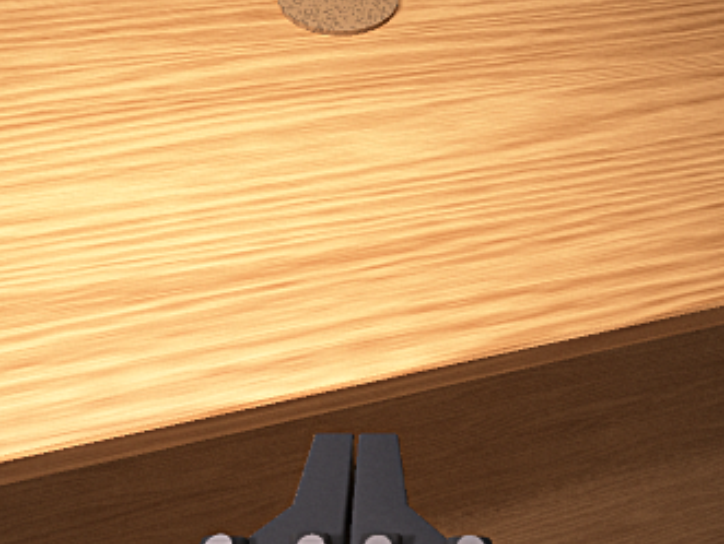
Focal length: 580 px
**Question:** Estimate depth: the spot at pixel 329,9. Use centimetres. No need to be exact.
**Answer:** 43 centimetres

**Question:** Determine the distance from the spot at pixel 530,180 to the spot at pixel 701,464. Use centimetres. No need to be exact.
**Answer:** 95 centimetres

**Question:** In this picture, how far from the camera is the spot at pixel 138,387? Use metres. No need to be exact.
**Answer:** 0.27 metres

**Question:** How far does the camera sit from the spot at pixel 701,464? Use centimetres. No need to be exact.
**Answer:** 102 centimetres

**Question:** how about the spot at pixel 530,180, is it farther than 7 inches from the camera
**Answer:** yes

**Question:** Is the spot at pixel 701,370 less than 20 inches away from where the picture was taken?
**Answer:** no

